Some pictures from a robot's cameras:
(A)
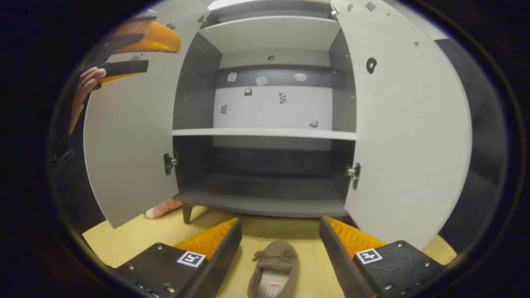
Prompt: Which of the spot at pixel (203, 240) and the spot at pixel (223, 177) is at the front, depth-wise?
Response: The spot at pixel (203, 240).

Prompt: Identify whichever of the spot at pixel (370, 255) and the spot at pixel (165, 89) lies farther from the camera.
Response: The spot at pixel (165, 89).

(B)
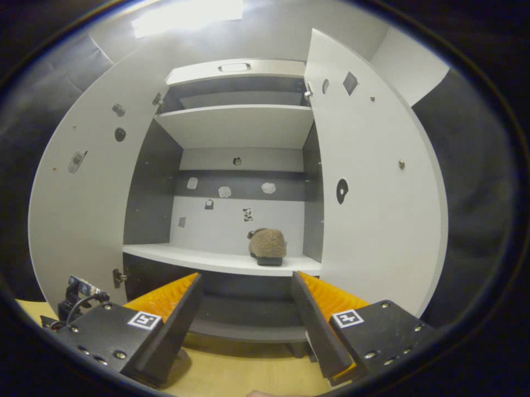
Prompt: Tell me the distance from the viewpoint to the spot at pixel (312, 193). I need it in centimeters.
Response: 50.9 cm.

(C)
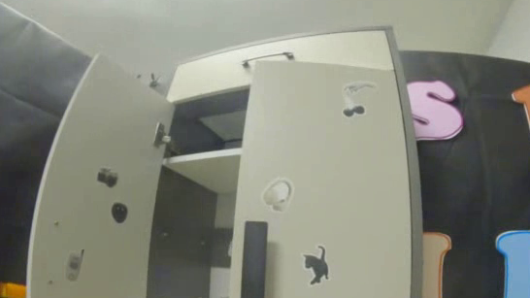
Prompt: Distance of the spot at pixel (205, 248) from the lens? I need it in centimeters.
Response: 77.2 cm.

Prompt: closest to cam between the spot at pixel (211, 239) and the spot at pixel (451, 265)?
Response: The spot at pixel (451, 265).

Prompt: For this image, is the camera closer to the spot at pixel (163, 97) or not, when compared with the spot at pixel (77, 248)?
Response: No.

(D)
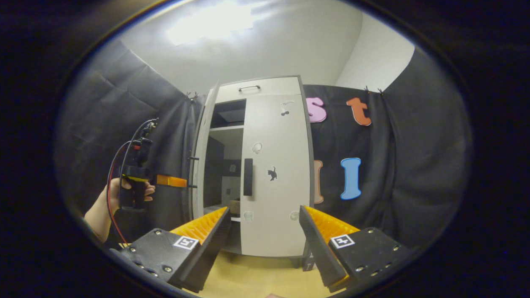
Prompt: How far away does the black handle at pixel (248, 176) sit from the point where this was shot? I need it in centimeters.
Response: 50.0 cm.

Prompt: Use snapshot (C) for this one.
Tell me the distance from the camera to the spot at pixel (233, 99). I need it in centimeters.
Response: 72.2 cm.

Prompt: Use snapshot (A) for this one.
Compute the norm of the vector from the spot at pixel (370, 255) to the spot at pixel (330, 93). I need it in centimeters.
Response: 62.5 cm.

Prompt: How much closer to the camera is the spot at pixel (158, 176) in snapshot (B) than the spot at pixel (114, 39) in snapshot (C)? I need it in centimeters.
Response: 146.4 cm.

